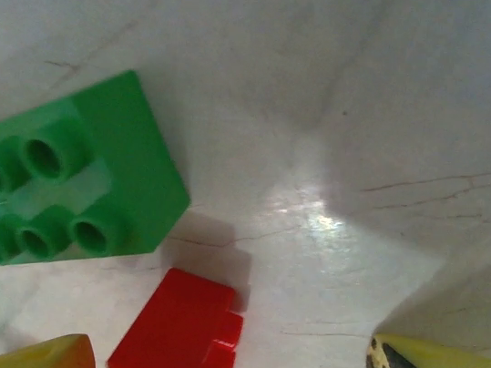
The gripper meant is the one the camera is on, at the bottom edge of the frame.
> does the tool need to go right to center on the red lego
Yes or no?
No
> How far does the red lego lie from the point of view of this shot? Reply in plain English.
About 78 millimetres from the camera.
